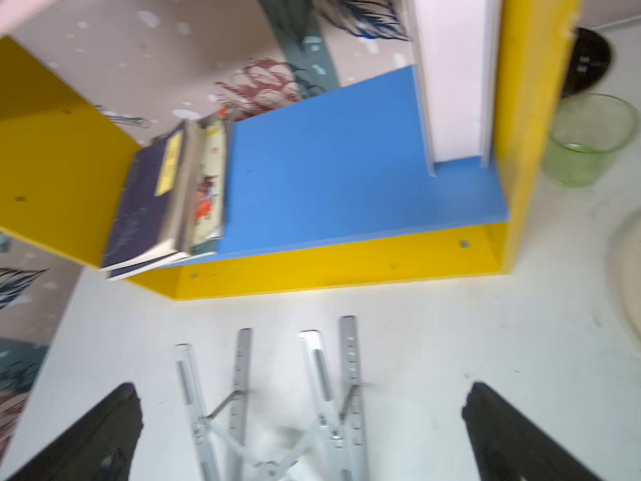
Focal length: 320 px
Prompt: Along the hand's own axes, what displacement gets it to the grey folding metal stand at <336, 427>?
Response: 3.2 centimetres right, 21.9 centimetres down, 12.9 centimetres forward.

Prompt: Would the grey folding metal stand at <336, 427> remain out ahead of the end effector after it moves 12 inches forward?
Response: no

